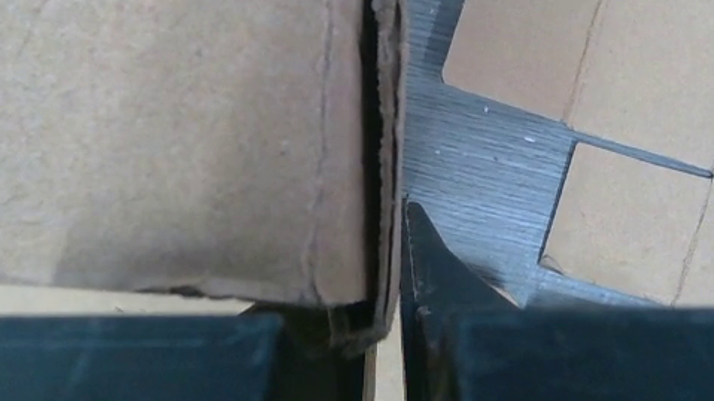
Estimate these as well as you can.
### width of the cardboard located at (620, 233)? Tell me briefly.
About 5.6 cm.

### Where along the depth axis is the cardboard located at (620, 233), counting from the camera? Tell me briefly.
Approximately 23.9 cm.

